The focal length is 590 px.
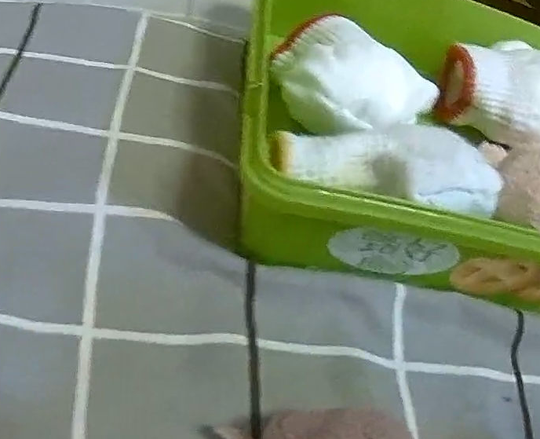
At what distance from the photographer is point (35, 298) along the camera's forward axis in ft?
0.760

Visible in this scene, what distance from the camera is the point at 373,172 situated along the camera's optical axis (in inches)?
9.84

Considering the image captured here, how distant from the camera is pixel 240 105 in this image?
333mm

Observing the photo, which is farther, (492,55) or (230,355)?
(492,55)

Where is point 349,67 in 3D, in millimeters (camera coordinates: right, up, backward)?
(38, 77, -284)

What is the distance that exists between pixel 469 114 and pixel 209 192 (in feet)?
0.583

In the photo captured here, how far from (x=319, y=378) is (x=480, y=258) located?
0.093 meters

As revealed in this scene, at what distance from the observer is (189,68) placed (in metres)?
0.343

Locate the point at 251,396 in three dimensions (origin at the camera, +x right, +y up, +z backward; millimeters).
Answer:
(-8, -71, -229)

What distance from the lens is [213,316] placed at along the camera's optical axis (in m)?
0.247

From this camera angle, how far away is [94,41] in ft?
1.111

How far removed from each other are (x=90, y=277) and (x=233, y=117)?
0.419ft

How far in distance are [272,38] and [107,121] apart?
0.450 feet

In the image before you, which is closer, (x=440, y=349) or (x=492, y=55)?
(x=440, y=349)

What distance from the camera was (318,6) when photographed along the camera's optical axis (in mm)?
370

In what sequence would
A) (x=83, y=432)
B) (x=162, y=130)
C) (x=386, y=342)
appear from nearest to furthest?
(x=83, y=432) < (x=386, y=342) < (x=162, y=130)

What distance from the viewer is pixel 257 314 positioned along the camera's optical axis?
0.829 feet

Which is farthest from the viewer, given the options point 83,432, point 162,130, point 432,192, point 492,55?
point 492,55

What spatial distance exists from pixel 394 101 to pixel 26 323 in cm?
20.1

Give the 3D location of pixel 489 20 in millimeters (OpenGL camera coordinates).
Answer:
(144, 144, -369)

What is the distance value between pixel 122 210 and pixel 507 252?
17.3 centimetres

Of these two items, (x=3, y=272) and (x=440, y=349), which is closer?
(x=3, y=272)

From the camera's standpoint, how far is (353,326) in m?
0.259
